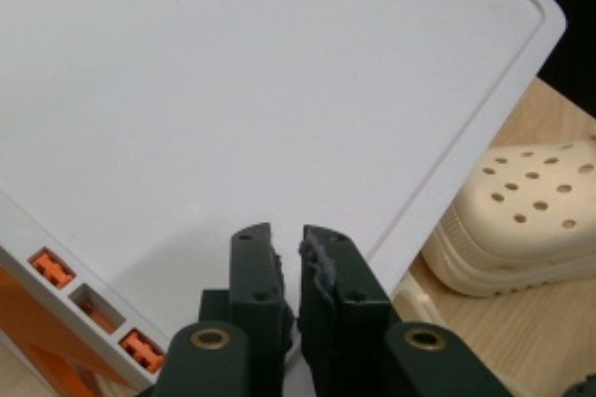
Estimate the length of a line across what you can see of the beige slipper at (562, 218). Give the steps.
Physical size ≈ 10.4 cm
Edge pixels: (550, 144), (572, 278)
Apparent size = √((572 - 550)² + (278 - 144)²) = 136 px
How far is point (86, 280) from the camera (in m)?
0.091
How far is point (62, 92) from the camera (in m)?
0.114
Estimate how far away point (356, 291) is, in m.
0.078
